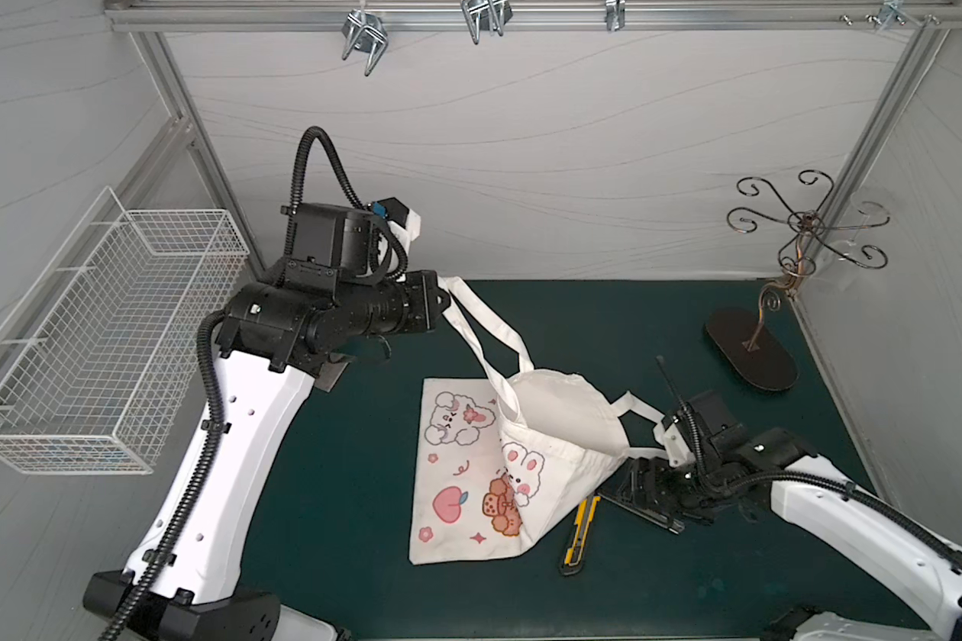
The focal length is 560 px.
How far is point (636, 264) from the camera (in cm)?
125.0
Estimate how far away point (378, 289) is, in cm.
56.8
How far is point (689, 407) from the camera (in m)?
0.666
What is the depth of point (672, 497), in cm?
73.1
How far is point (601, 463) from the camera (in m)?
0.850
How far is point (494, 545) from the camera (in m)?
0.860
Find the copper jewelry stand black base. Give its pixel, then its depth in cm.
(734, 333), 111.4 cm
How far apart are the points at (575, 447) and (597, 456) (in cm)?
4.9
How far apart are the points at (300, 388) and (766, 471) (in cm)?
46.1
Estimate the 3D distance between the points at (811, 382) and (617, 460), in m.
0.476
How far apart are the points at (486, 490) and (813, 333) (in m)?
0.806
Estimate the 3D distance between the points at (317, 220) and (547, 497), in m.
0.527
